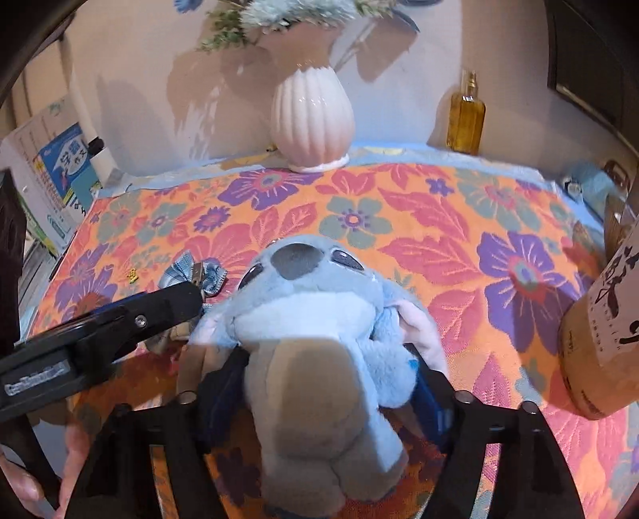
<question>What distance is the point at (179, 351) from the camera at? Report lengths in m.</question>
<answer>0.14m.</answer>
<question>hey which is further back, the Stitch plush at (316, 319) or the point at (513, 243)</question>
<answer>The point at (513, 243).</answer>
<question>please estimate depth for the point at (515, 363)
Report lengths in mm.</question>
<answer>107mm.</answer>
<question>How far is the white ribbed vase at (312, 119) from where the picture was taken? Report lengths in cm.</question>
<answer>20cm.</answer>
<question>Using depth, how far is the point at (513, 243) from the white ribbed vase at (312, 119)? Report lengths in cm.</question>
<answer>22cm.</answer>
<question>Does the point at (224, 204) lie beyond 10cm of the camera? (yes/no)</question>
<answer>Yes.</answer>
